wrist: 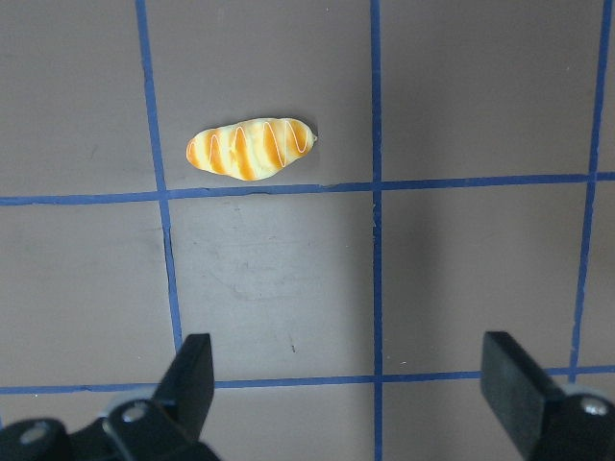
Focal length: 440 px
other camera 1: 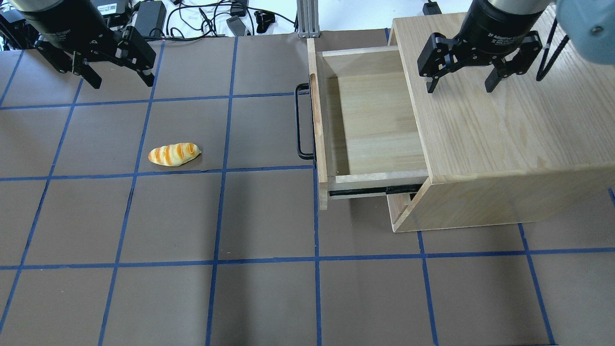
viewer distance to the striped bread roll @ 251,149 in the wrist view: 18 in
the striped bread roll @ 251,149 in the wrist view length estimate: 5 in
